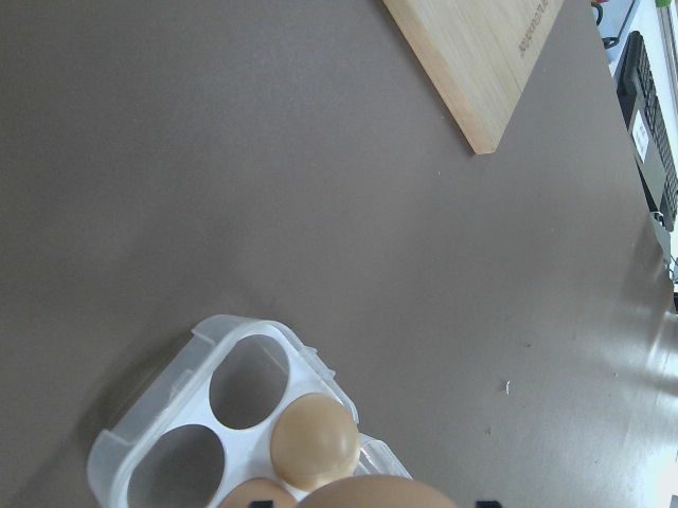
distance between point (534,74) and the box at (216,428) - 408 mm
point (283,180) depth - 260 mm
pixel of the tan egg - (316,442)
